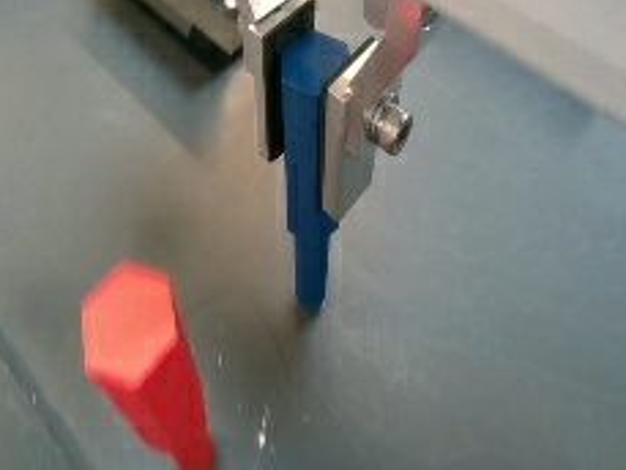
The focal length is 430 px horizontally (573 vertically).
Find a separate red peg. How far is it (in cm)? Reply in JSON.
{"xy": [135, 345], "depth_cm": 9.3}
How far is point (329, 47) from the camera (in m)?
0.132
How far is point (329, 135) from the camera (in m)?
0.127
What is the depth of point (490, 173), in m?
0.248
